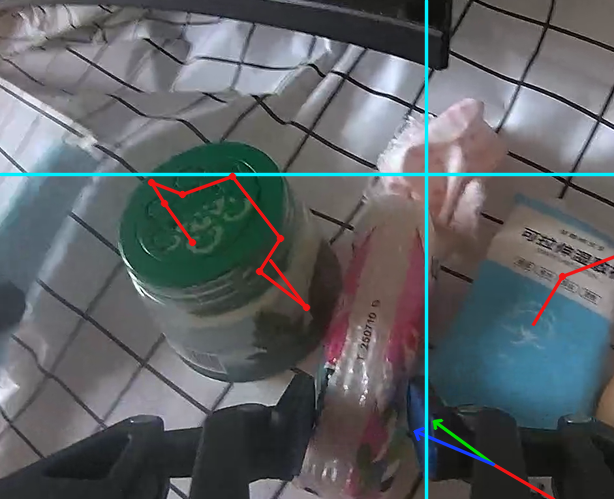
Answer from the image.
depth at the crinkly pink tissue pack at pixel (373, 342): 15.5 centimeters
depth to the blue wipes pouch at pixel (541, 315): 15.5 centimeters
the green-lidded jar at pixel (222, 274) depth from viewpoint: 15.1 centimeters
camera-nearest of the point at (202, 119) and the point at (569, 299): the point at (569, 299)
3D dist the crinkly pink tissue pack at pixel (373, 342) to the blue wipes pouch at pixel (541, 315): 6.0 centimeters
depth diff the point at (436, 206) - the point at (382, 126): -6.9 centimeters
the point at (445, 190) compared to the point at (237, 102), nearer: the point at (445, 190)
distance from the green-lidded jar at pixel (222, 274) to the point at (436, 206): 8.6 centimeters
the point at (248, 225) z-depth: 15.8 centimeters
